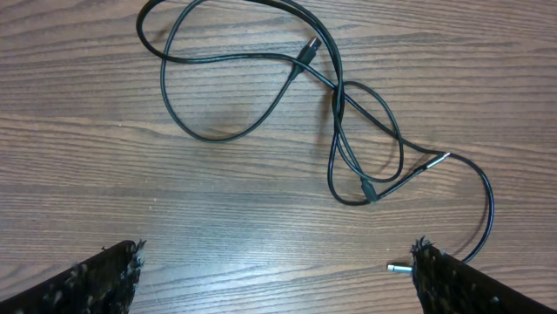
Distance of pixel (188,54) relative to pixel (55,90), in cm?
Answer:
13.9
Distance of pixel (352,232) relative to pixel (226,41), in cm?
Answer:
26.3
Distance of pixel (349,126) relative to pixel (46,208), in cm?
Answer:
34.5
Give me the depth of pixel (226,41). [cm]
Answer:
29.3
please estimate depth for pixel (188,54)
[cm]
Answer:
29.2
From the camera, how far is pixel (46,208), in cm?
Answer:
30.4
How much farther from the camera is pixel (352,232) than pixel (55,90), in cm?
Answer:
6.3
